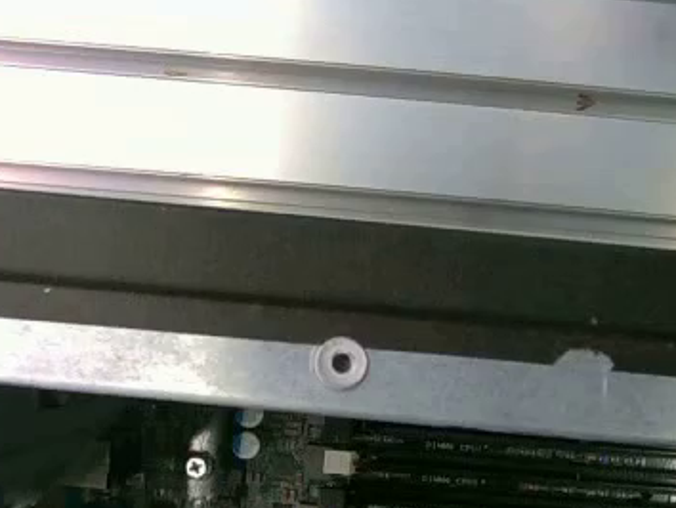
How far away does point (107, 478) sit from the point where this was shot? Tell me briefly.
19.6 cm from the camera.

Which object has the greater depth, point (218, 354) or point (384, 6)? Tell me briefly.
Point (384, 6) is farther.

is the camera less than 14 cm away from point (331, 71)
No

What depth would a depth sensor at the camera report for point (468, 98)? Tell me briefly.
Maybe 25.2 cm.

Say the depth of point (594, 31). Tell me briefly.
Somewhere near 25.1 cm.

